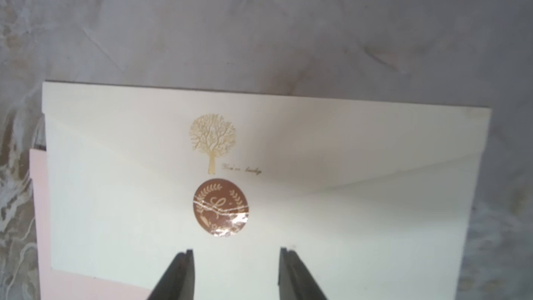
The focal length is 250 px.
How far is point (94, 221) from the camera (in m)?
0.15
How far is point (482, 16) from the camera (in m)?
0.10
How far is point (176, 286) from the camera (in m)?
0.07
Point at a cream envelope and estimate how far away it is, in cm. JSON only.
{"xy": [310, 170], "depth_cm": 12.1}
